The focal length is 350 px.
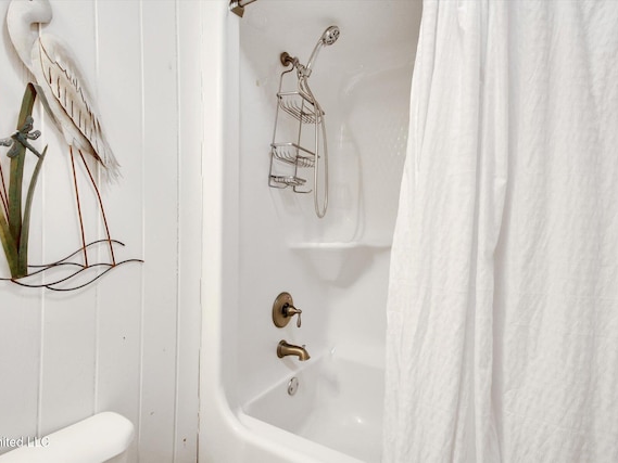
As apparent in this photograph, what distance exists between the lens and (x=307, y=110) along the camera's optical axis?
5.17 ft

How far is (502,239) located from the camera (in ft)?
2.38

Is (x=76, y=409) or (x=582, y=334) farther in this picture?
(x=76, y=409)

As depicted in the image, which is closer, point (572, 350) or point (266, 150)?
point (572, 350)

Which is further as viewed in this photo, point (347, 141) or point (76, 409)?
point (347, 141)

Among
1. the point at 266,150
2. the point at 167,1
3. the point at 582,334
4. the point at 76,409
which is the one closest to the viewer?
the point at 582,334

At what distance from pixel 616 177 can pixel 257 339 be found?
109cm

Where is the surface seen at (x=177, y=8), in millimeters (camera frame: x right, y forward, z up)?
(-376, 999, 638)

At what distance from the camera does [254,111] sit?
1.25 m

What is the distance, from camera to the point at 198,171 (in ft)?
3.48

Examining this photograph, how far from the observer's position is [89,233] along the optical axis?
0.79 metres

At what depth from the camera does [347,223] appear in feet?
6.05

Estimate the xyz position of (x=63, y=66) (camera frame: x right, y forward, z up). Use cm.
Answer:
(-51, 72, 34)

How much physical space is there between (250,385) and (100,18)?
3.79ft

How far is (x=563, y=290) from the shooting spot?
66cm

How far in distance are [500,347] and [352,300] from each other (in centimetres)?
111

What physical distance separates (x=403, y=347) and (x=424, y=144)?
44 centimetres

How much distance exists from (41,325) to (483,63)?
106 centimetres

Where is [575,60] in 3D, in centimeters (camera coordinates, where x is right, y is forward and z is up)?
(49, 66, 32)

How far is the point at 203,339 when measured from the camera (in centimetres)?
105

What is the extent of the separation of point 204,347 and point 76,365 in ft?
1.15

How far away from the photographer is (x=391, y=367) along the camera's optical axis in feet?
2.65

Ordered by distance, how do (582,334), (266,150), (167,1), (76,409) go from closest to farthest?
(582,334), (76,409), (167,1), (266,150)
